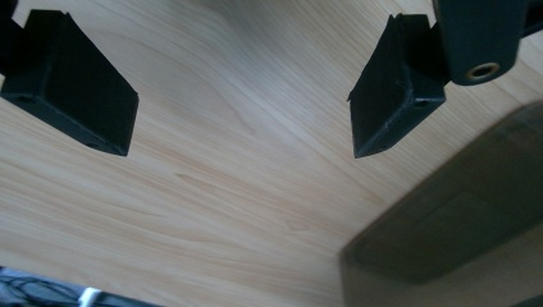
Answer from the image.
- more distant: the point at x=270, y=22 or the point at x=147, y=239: The point at x=147, y=239.
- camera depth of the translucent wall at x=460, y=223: 22.8 cm.
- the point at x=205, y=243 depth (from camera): 23.7 cm.
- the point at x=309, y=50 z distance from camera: 14.1 cm.
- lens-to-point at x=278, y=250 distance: 24.5 cm.
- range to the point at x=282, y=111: 16.2 cm.
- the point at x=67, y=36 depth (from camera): 7.0 cm.
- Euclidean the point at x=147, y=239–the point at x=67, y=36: 19.8 cm.
